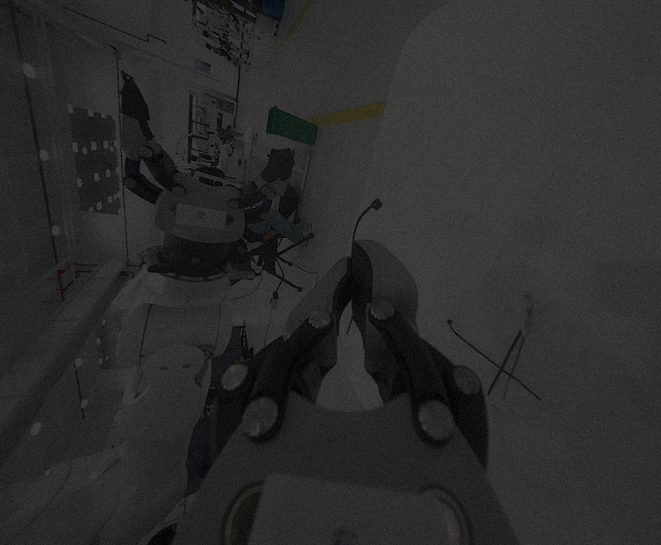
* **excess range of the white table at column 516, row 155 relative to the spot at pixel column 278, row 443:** 15.9 cm
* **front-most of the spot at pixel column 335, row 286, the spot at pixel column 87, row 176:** The spot at pixel column 335, row 286
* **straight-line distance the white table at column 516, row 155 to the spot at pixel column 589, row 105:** 5.2 cm
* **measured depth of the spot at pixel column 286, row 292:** 292.9 cm
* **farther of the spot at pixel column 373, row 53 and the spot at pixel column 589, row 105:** The spot at pixel column 373, row 53
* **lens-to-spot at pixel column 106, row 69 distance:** 502.1 cm
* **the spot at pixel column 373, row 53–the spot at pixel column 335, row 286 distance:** 210.7 cm
